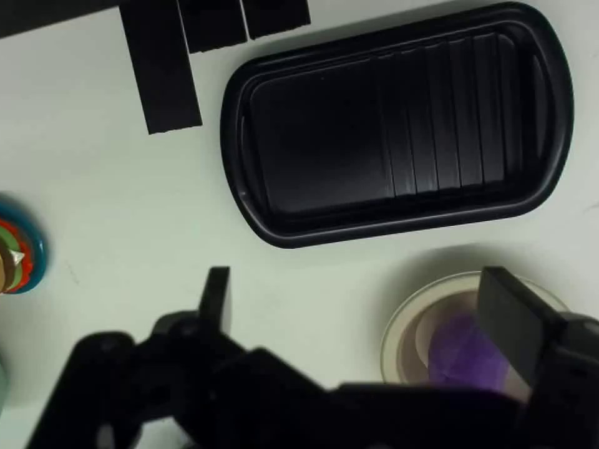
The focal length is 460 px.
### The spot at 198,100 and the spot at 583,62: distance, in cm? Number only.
30.0

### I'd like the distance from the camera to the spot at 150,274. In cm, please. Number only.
43.3

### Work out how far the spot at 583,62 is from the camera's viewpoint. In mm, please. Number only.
363

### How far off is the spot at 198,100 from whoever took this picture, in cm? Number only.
38.9

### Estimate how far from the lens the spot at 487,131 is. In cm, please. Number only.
37.7

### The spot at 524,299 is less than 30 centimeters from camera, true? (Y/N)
Y

